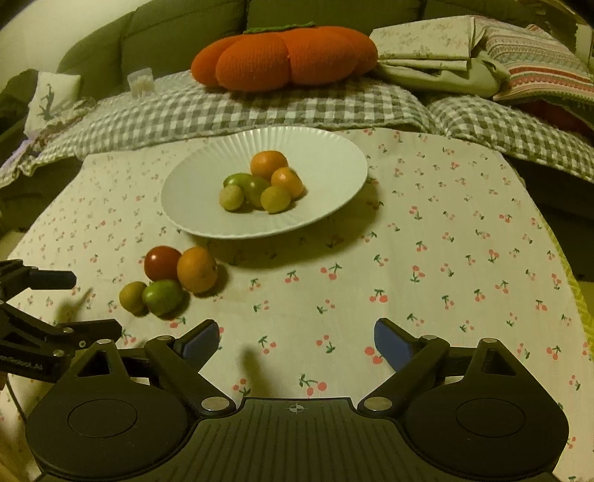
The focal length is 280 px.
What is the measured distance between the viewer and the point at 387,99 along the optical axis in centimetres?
39.3

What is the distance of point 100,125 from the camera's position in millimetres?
461

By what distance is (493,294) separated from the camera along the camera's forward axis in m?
0.185

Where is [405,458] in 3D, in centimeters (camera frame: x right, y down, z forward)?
(2.0, 3.8, 3.9)

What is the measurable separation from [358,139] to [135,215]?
1.032ft

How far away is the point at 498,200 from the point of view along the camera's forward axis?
0.256 meters

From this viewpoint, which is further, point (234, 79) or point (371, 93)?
point (371, 93)

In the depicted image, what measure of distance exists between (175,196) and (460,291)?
0.274m

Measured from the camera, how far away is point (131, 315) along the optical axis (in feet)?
0.667

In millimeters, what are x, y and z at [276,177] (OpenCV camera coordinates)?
(-21, -78, 264)

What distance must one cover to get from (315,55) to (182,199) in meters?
0.304

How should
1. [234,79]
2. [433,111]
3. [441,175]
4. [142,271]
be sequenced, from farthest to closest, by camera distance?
[433,111] > [234,79] > [441,175] > [142,271]

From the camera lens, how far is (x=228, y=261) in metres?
0.236

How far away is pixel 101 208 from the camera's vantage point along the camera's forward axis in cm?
32.6

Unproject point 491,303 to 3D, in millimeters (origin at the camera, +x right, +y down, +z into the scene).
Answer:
(155, 37, 181)

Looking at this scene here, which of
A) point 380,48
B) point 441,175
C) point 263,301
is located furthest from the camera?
point 380,48

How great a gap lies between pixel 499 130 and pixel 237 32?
867mm

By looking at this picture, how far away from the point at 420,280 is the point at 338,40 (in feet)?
1.303

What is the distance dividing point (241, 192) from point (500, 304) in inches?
9.99

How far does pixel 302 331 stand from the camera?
185 mm

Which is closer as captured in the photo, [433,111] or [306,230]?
[306,230]

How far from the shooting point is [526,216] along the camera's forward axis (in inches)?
9.13

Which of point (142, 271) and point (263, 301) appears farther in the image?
point (142, 271)
